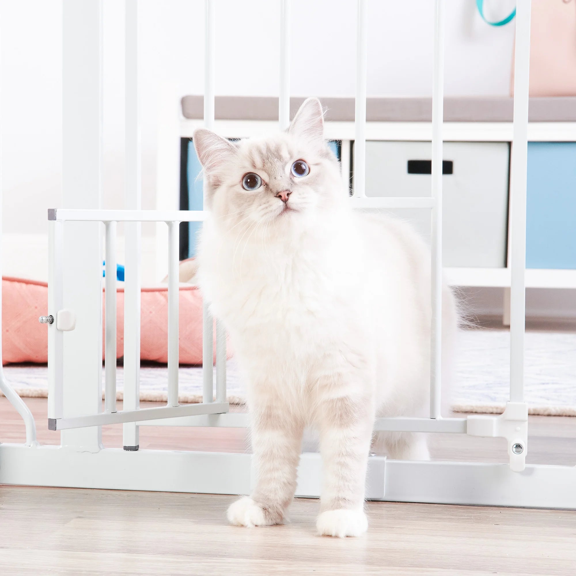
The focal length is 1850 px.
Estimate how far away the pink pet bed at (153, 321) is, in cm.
236.7
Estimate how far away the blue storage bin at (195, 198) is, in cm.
308.2
